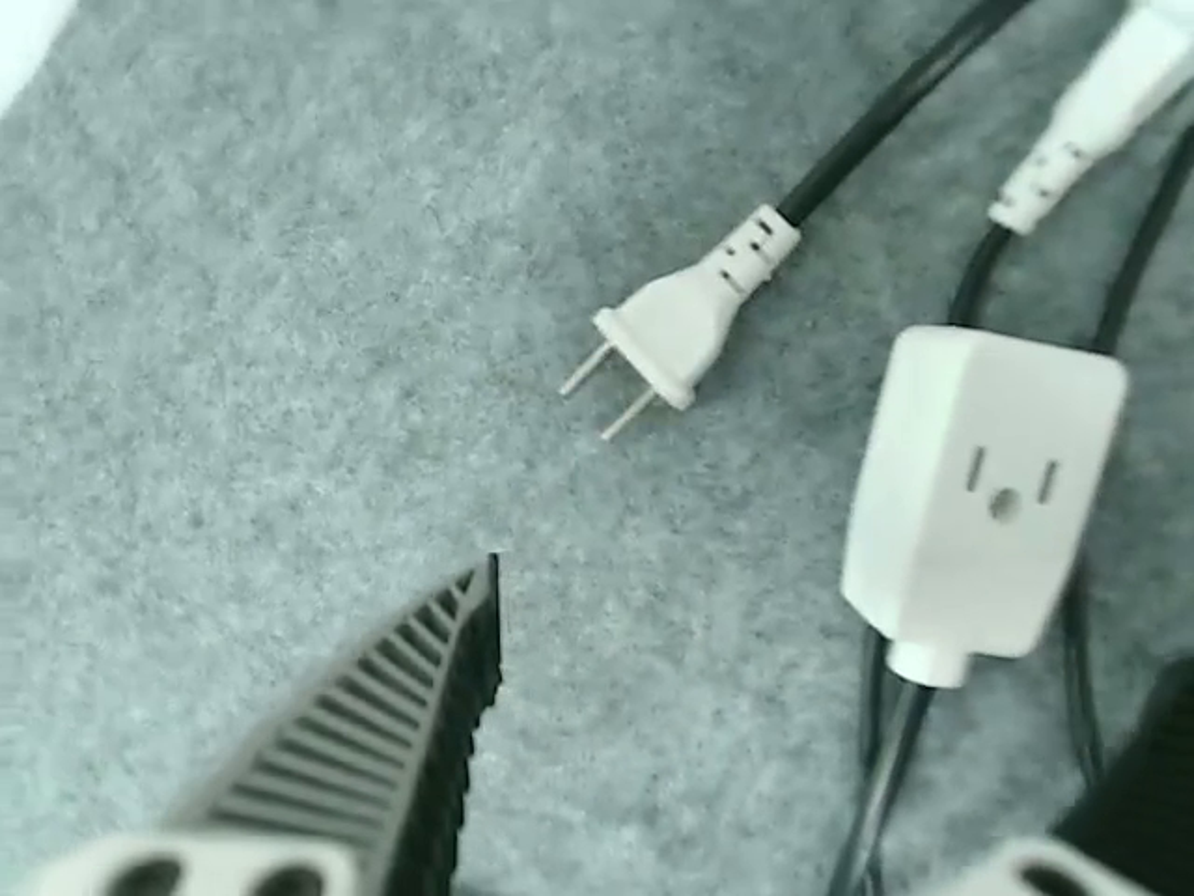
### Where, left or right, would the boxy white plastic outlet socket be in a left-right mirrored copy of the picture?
left

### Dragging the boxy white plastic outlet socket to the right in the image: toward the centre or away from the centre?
away from the centre

